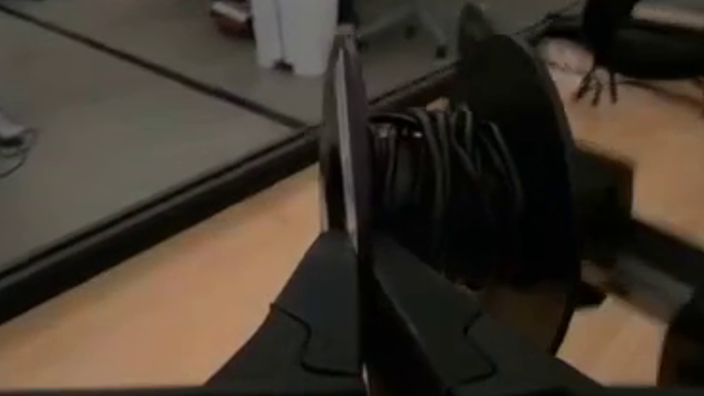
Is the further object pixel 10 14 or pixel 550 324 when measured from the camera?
pixel 10 14

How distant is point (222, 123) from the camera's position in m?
2.270

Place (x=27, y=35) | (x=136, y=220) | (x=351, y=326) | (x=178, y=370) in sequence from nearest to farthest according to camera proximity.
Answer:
(x=351, y=326)
(x=178, y=370)
(x=136, y=220)
(x=27, y=35)

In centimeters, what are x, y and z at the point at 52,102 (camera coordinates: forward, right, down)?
(244.9, -123.8, -39.4)

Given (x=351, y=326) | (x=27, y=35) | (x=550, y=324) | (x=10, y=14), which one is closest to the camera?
(x=351, y=326)

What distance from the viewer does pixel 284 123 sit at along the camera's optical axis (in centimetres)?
227.1

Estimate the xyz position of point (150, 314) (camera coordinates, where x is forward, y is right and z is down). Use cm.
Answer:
(29.7, -9.8, 5.6)

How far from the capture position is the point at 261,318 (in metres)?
0.297

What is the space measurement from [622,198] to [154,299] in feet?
0.760

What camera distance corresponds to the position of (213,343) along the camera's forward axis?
282 mm

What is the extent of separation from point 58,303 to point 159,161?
1793 millimetres

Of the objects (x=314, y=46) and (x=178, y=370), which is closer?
(x=178, y=370)

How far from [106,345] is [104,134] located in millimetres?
2088

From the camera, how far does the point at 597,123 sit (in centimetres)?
47.1

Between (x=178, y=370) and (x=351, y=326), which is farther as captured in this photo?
(x=178, y=370)

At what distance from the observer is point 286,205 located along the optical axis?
0.379 meters

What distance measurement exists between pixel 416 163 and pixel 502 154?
0.063 feet

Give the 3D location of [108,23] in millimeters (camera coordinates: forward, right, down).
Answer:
(3385, -1396, -994)

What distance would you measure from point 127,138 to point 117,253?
6.513ft

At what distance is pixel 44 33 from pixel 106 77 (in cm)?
90.3

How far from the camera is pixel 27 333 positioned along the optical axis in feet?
0.933

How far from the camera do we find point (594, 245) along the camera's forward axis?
153mm

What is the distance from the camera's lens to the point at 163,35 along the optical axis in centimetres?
320.7
